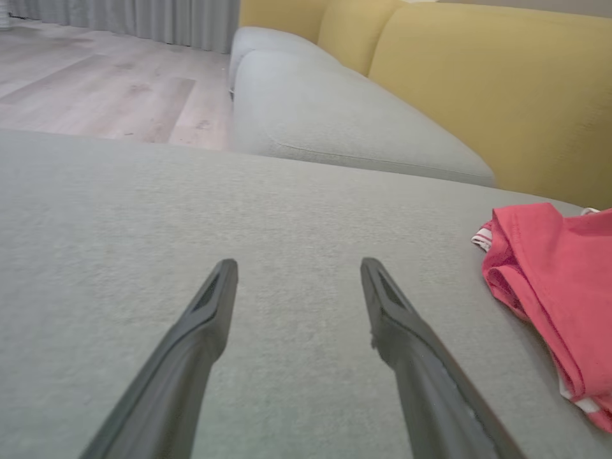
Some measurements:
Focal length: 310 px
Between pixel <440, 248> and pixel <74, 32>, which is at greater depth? Pixel <74, 32>
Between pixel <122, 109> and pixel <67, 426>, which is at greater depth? Pixel <122, 109>
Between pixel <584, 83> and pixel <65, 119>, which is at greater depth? Pixel <65, 119>
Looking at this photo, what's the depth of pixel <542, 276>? 236 mm
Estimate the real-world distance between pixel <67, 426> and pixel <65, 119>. 1460 mm
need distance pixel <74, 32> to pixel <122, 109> 2038 mm
